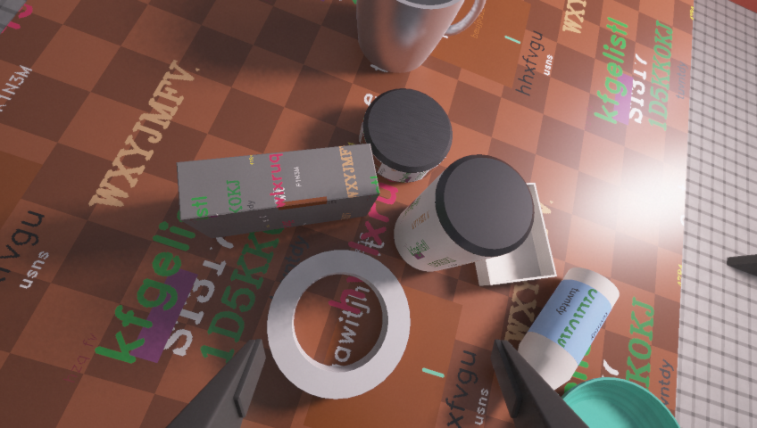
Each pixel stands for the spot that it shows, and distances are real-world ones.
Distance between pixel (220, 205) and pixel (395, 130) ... 15.9 centimeters
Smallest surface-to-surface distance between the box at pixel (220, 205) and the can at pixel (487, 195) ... 2.8 centimeters
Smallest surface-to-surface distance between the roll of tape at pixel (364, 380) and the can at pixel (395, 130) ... 7.9 centimeters
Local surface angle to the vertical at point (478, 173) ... 90°
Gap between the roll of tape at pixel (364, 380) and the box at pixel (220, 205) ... 3.0 centimeters
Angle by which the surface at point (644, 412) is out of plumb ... 55°
